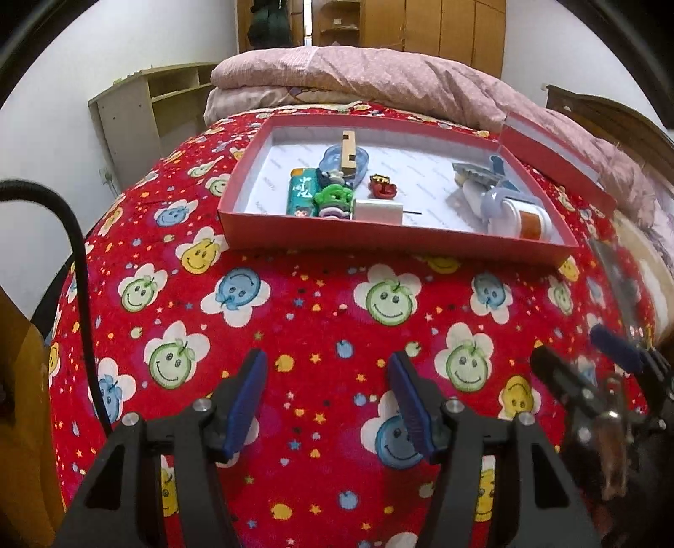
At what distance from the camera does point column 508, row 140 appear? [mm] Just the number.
320
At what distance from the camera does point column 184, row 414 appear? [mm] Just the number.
68
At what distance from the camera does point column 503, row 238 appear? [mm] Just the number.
134
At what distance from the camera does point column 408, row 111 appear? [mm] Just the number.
589
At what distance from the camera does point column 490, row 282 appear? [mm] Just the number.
152
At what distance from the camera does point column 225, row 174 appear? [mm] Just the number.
211
